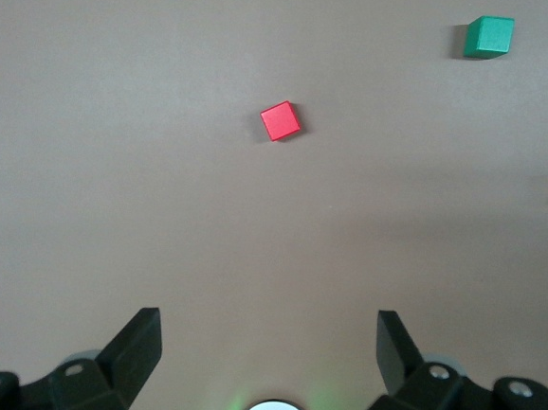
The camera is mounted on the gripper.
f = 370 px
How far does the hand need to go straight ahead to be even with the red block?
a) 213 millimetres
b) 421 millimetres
b
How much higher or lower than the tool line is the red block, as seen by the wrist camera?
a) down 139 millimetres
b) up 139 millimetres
b
